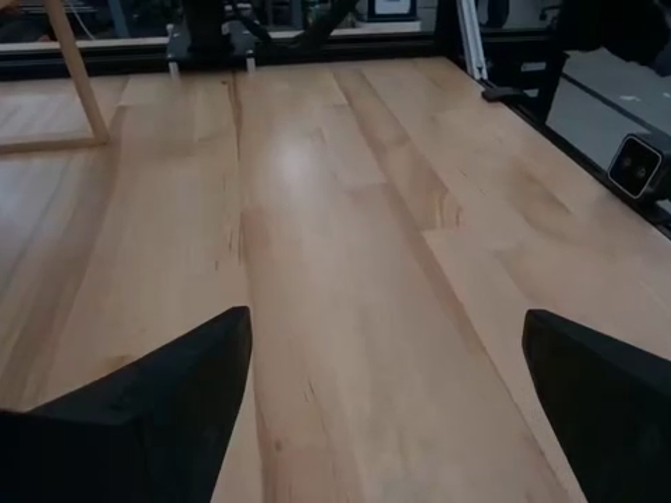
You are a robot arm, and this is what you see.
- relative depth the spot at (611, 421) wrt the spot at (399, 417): -16 centimeters
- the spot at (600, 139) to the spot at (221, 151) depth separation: 204 centimeters
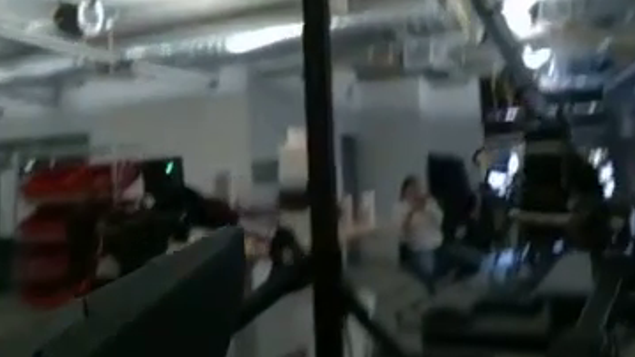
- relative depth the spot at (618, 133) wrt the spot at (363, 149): -366 centimeters
